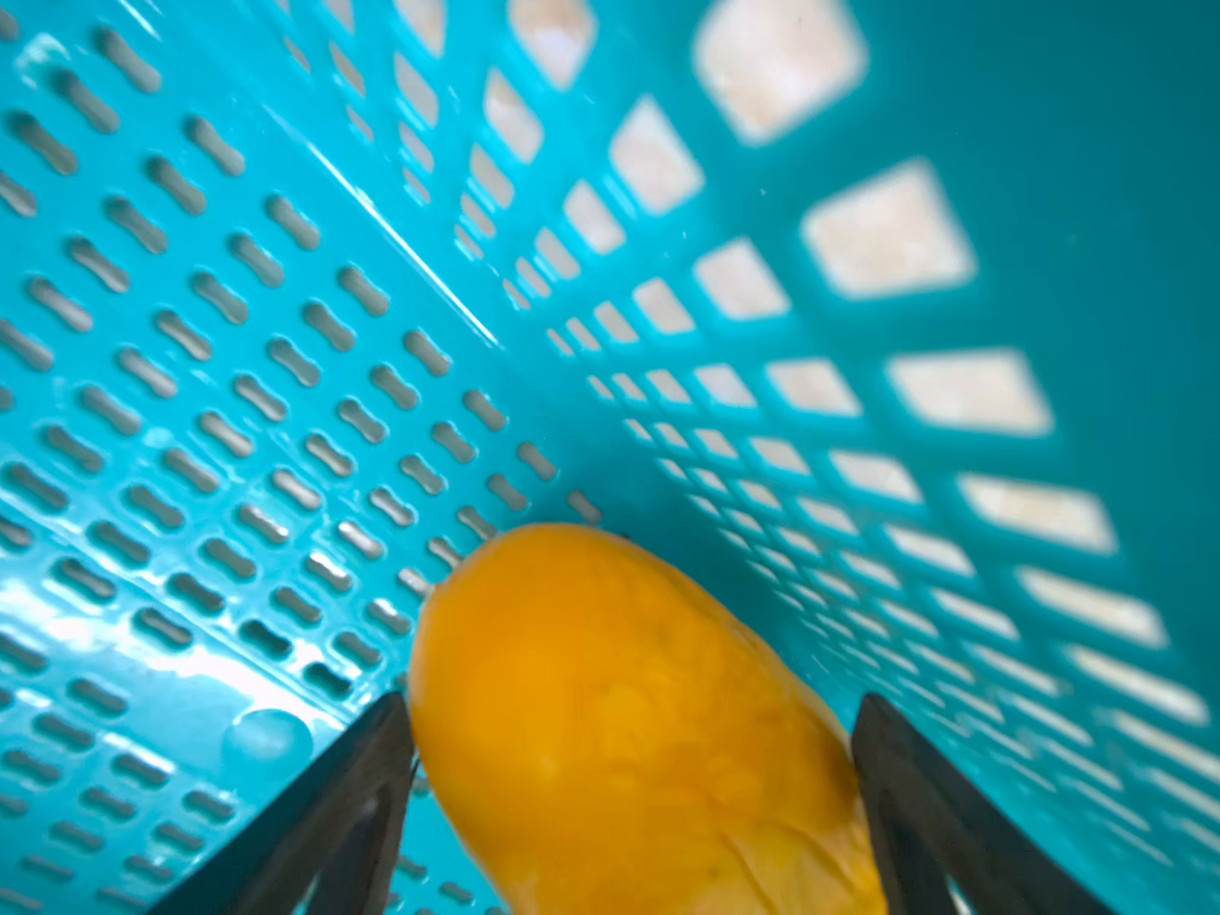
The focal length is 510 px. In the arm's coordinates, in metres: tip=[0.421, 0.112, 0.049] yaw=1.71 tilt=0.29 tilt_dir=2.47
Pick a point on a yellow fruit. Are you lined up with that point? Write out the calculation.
Yellow fruit: at (640, 770)
Spot straight below the gripper: (644, 730)
Gap right in the picture ≈ -0.004 m
Gap up in the picture ≈ 0.010 m (measured in the arm's xy plane; from this camera angle, the point appears below the landing spot)
Picture right, in the arm's axes = (cos(yaw), sin(yaw)) = (cos(1.71), sin(1.71)) = (-0.139, 0.990)
Picture up, in the arm's axes = (-sin(yaw), cos(yaw)) = (-0.990, -0.139)
Move = gap right × picture right + gap up × picture up = -0.004 × (-0.139, 0.990) + 0.010 × (-0.990, -0.139) = (-0.009, -0.005) m
Goal = tip + move = (0.421, 0.112) + (-0.009, -0.005) = (0.412, 0.107) m
Length of the move = √((-0.009)² + (-0.005)²) = 0.010 m
Lined up (within 0.02 m)? 0.010 < 0.02, so yes
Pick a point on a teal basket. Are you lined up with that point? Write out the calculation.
Teal basket: at (477, 332)
Spot straight below the gripper: (644, 730)
Gap right in the picture ≈ -0.028 m
Gap up in the picture ≈ 0.066 m
Picture right, in the arm's axes = (cos(yaw), sin(yaw)) = (cos(1.71), sin(1.71)) = (-0.139, 0.990)
Picture up, in the arm's axes = (-sin(yaw), cos(yaw)) = (-0.990, -0.139)
Move = gap right × picture right + gap up × picture up = -0.028 × (-0.139, 0.990) + 0.066 × (-0.990, -0.139) = (-0.061, -0.037) m
Goal = tip + move = (0.421, 0.112) + (-0.061, -0.037) = (0.360, 0.075) m
Length of the move = √((-0.061)² + (-0.037)²) = 0.071 m
Lined up (within 0.02 m)? 0.071 ≥ 0.02, so no
